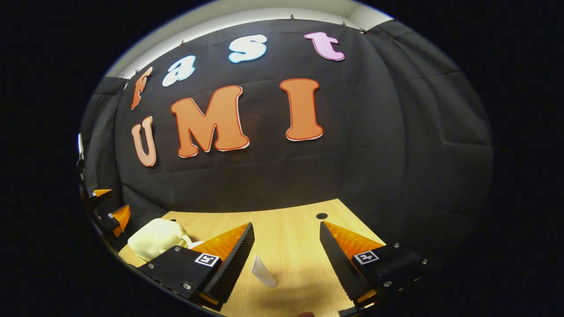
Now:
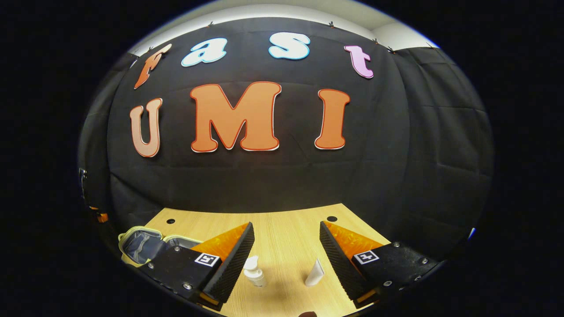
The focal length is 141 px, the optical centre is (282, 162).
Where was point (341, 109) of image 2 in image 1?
[310, 96]
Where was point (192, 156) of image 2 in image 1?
[181, 162]
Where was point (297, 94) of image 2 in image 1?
[260, 91]
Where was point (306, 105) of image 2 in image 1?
[271, 99]
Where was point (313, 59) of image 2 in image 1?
[271, 55]
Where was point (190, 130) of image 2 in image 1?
[175, 140]
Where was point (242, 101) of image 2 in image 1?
[210, 108]
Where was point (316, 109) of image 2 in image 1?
[281, 101]
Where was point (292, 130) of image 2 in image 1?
[260, 127]
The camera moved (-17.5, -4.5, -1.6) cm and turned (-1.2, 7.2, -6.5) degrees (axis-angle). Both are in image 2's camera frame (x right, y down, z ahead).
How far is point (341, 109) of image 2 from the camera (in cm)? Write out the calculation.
Match in image 1: (310, 96)
Lens distortion: too large to triangulate
Estimated depth ≈ 55.8 cm
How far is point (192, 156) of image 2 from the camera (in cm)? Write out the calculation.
Match in image 1: (181, 162)
Lens distortion: too large to triangulate
Estimated depth ≈ 50.5 cm
